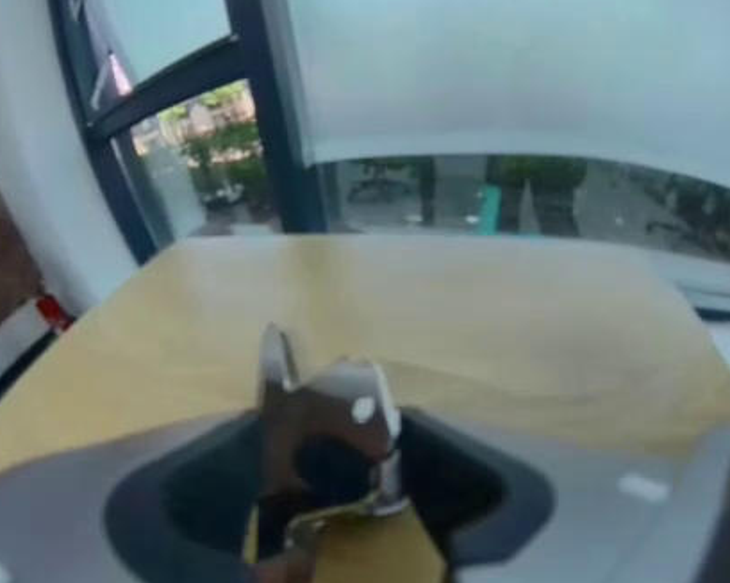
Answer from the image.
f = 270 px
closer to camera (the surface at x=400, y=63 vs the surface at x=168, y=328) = The surface at x=168, y=328
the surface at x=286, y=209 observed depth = 63 centimeters
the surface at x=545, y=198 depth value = 65 centimeters
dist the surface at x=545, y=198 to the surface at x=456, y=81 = 40 centimeters
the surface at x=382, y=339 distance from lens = 18 centimeters
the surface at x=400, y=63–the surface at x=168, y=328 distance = 64 centimeters
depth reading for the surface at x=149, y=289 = 26 centimeters
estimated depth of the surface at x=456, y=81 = 47 centimeters
